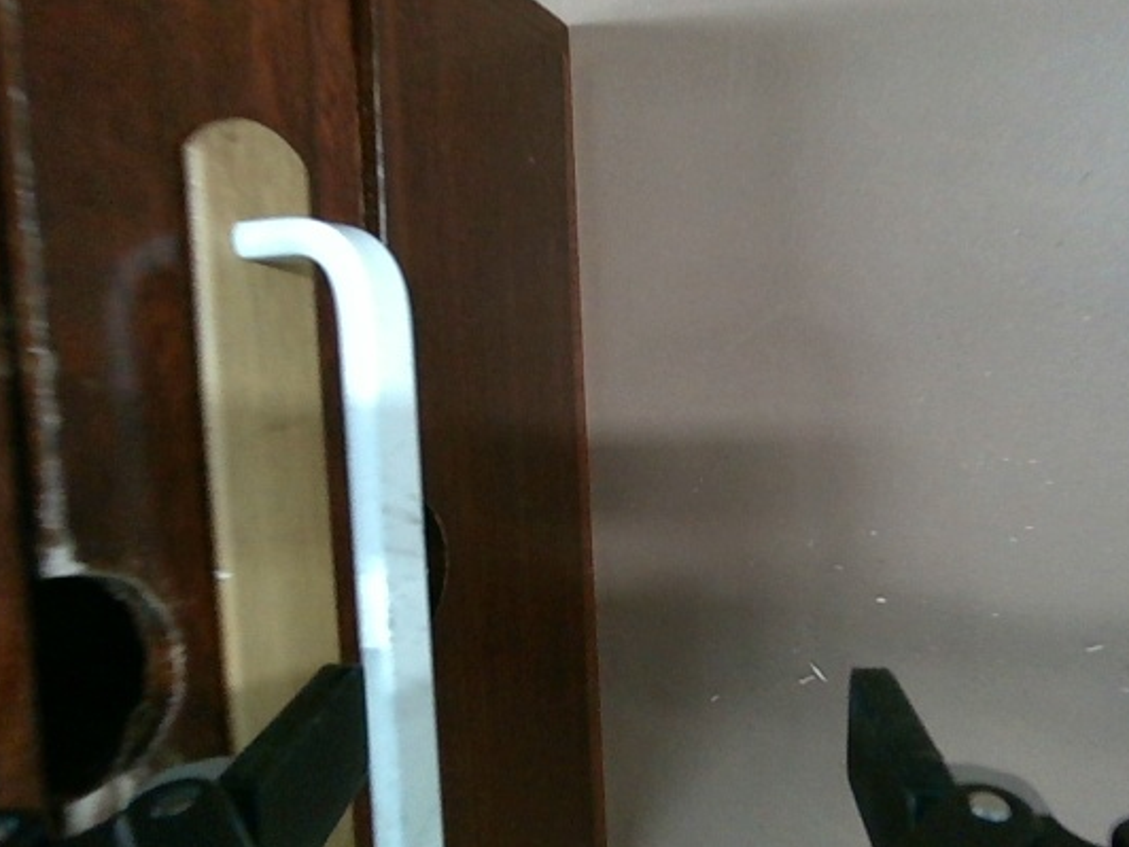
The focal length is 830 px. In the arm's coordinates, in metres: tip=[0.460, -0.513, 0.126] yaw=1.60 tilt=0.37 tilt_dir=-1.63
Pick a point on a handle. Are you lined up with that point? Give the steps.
Handle: pixel (361, 272)
Going straight down, the gripper lands at: (767, 556)
Error right in the image ≈ -0.037 m
Error up in the image ≈ 0.087 m
Image right, in the arm's axes = (cos(yaw), sin(yaw)) = (cos(1.60), sin(1.60)) = (-0.029, 1.000)
Image up, in the arm's axes = (-sin(yaw), cos(yaw)) = (-1.000, -0.029)
Move = error right * image right + error up * image up = -0.037 * (-0.029, 1.000) + 0.087 * (-1.000, -0.029) = (-0.086, -0.040) m
Goal = tip + move = (0.460, -0.513) + (-0.086, -0.040) = (0.374, -0.553) m
Length of the move = sqrt((-0.086)^2 + (-0.040)^2) = 0.095 m
Lined up (within 0.02 m)? 0.095 >= 0.02, so no
